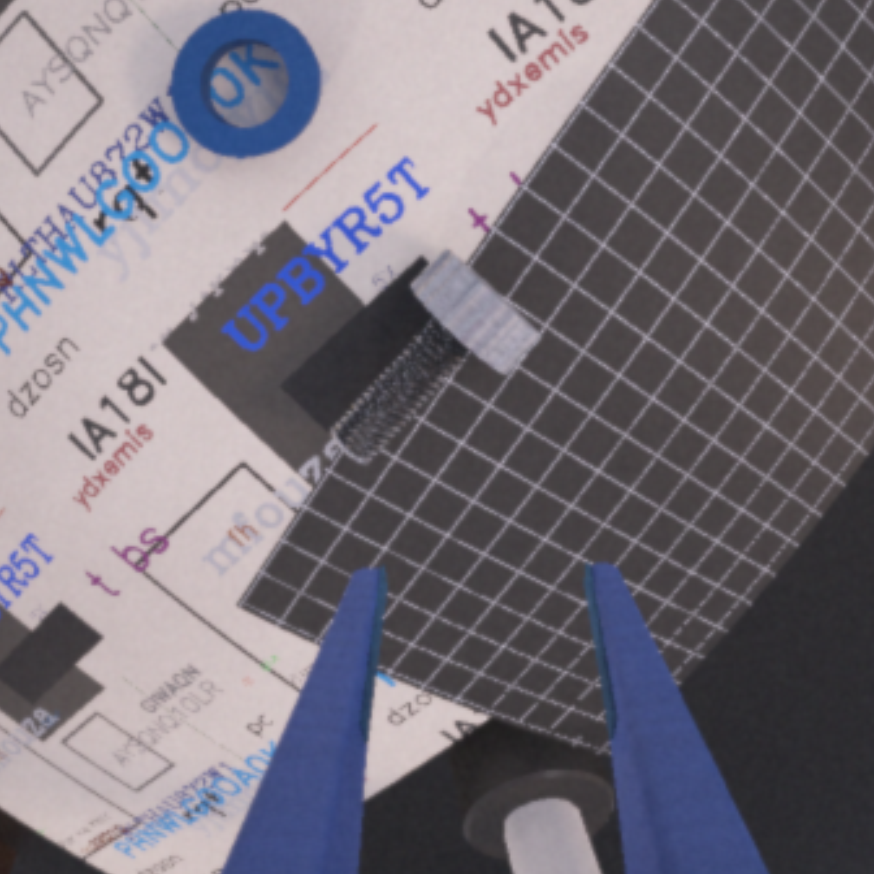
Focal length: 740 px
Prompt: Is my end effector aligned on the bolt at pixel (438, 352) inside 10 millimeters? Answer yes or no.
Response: no

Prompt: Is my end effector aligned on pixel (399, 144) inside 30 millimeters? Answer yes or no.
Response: no

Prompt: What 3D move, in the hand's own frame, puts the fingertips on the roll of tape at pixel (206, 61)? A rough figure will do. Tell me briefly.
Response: Move 96 millimeters left, 83 millimeters up and 156 millimeters forward.

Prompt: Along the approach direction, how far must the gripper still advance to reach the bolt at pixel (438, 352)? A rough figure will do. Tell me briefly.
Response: 139 millimeters forward.

